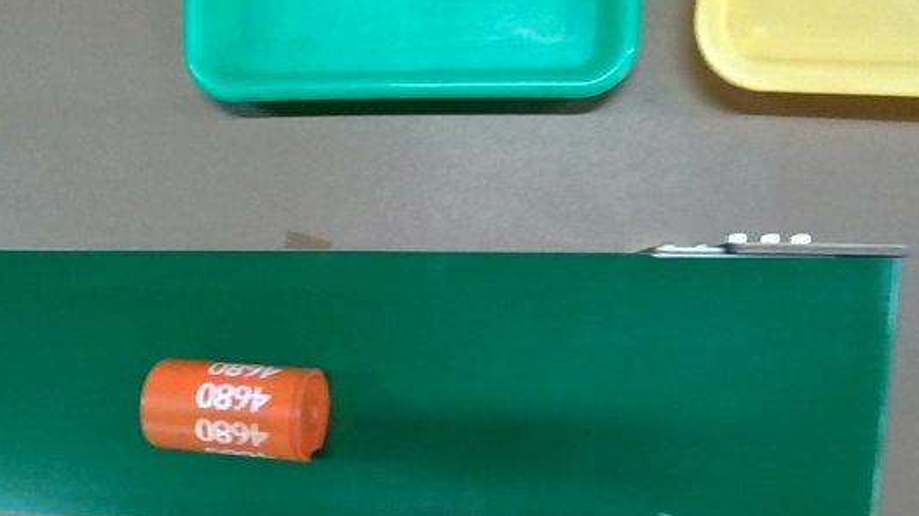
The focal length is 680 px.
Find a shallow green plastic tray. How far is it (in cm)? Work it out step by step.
Position in the image: (293, 16)
Edge pixels: (185, 19), (639, 19)
Apparent size = 639 - 185 = 454 px
True size ≈ 25.0 cm
Depth = focal length × true size / apparent size = 680 × 25.0 / 454 = 37.4 cm
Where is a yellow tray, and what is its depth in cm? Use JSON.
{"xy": [797, 14], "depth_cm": 35.7}
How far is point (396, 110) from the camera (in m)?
0.394
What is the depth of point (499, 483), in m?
0.338
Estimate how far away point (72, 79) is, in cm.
42.1
